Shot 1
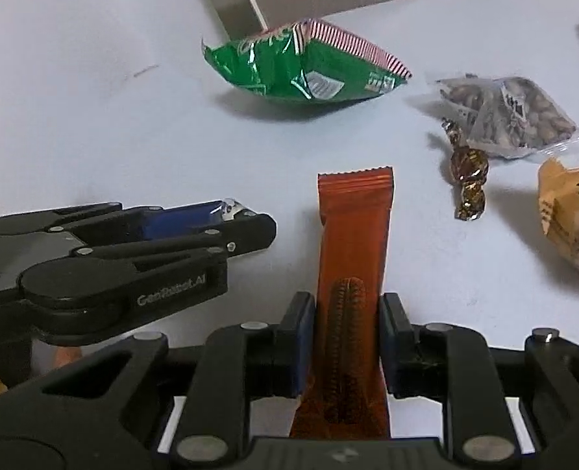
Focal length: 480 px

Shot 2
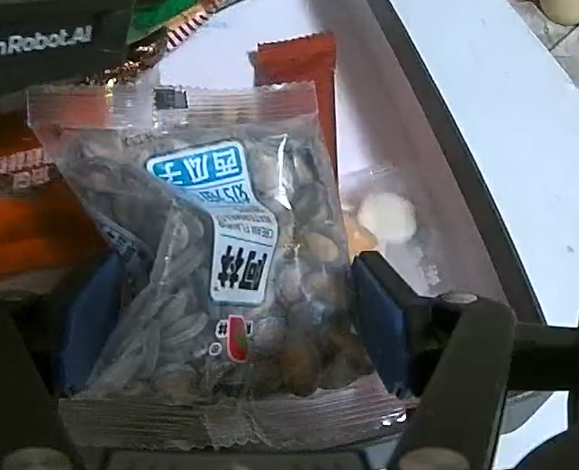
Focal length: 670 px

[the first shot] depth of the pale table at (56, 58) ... 23 inches
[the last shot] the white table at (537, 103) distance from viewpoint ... 10 inches
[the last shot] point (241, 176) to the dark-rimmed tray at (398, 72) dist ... 5 inches
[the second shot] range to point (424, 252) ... 9 inches
